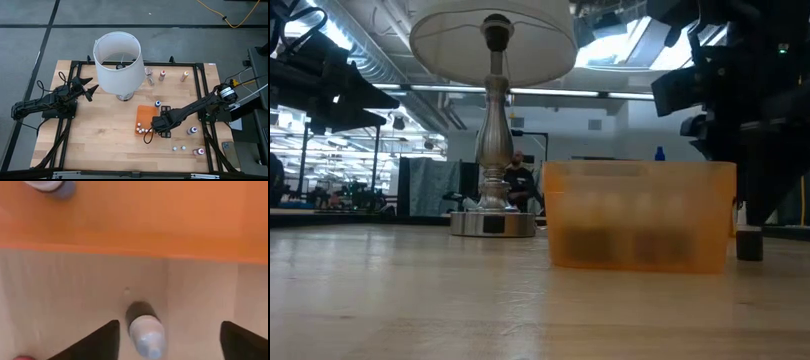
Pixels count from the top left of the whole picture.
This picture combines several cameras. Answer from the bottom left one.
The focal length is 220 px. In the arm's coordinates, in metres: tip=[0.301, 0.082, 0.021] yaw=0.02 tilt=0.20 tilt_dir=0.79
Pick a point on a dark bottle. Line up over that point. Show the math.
Dark bottle: pixel (142, 330)
Where the gripper would land: (159, 317)
Offset right in the image ≈ -0.015 m
Offset up in the image ≈ 0.005 m (measured in the arm's xy plane; from this camera angle, the point appears below the landing spot)
Image right, in the arm's axes = (cos(yaw), sin(yaw)) = (cos(0.02), sin(0.02)) = (1.000, 0.020)
Image up, in the arm's axes = (-sin(yaw), cos(yaw)) = (-0.020, 1.000)
Move = offset right × image right + offset up × image up = -0.015 × (1.000, 0.020) + 0.005 × (-0.020, 1.000) = (-0.015, 0.005) m
Goal = tip + move = (0.301, 0.082) + (-0.015, 0.005) = (0.286, 0.087) m
Length of the move = √((-0.015)² + 0.005²) = 0.016 m
Lined up before the move (within 0.02 m)? 0.016 < 0.02, so yes
